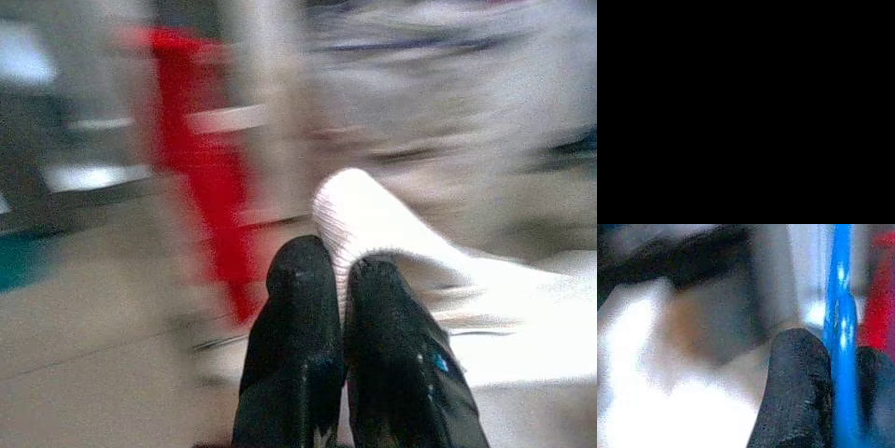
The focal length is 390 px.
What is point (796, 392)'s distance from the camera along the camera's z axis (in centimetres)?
7.0

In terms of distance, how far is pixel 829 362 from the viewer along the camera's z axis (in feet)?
0.247

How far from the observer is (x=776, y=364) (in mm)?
79

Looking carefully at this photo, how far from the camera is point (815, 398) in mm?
70
